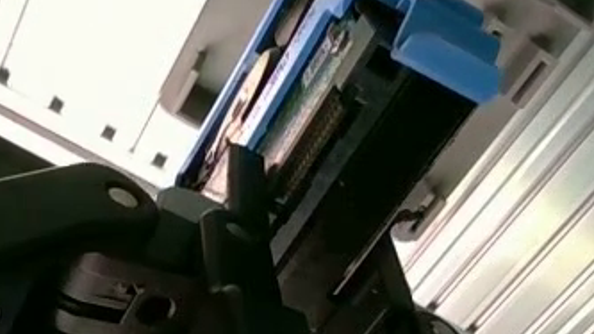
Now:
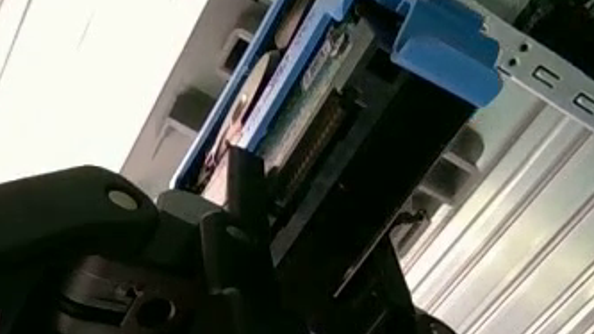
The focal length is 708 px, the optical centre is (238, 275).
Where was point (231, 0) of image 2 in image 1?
out of view
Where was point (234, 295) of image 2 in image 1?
on the gripper
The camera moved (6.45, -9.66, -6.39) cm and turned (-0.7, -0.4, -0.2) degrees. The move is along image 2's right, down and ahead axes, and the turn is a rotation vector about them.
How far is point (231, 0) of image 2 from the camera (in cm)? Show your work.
Match in image 1: out of view, so can't triangulate
Depth by eye ≈ 43.5 cm
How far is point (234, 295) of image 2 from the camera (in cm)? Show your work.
Match in image 1: it moves with the camera, so can't triangulate
Depth by eye ≈ 9.9 cm
